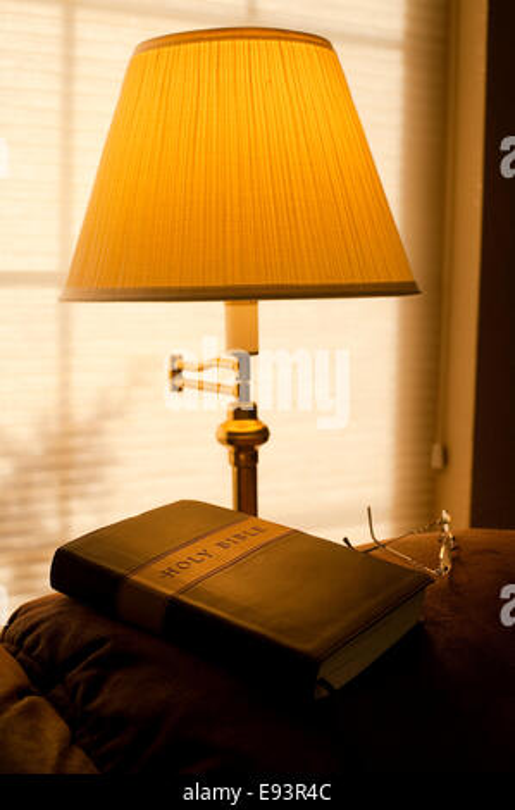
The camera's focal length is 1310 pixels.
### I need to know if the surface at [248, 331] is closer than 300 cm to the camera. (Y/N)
Y

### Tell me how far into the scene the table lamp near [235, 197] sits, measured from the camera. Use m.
about 0.894 m

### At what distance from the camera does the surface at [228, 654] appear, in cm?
about 81.0 cm

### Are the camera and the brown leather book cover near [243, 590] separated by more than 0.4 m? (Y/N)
Y

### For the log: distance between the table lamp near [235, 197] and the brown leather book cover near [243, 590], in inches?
about 10.5 in

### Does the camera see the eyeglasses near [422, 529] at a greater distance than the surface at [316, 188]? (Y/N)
Y

